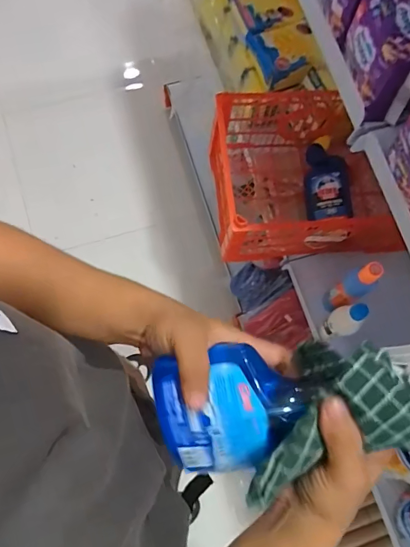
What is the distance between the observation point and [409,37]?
48.4cm

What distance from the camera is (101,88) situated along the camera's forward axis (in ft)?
5.378

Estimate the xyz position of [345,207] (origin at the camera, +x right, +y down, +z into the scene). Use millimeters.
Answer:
(279, -123, 855)

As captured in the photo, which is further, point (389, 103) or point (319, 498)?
point (389, 103)

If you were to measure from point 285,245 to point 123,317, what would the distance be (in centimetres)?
54.9

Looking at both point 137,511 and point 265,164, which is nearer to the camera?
point 137,511

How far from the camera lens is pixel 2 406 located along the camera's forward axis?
19.4cm

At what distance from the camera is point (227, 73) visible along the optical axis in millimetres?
1048

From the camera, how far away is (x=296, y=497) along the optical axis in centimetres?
28.4

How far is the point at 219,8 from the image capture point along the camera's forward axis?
3.404ft

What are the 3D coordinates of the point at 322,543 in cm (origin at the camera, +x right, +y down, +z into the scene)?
(8.3, 19.0, 26.5)

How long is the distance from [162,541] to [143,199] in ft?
4.681

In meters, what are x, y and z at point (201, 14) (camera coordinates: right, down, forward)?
(-0.011, -0.604, 1.078)

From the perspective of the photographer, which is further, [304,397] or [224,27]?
[224,27]

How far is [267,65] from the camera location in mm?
923

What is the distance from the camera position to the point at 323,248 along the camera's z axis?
0.864 metres

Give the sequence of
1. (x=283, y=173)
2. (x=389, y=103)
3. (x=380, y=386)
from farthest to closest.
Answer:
(x=283, y=173), (x=389, y=103), (x=380, y=386)

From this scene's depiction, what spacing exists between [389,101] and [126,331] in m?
0.423

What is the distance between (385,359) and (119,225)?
1.440 meters

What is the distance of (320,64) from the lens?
3.065ft

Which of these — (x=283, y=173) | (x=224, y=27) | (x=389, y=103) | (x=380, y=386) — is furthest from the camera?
(x=224, y=27)

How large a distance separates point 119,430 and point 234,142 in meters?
0.778

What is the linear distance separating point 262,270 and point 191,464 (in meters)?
0.949
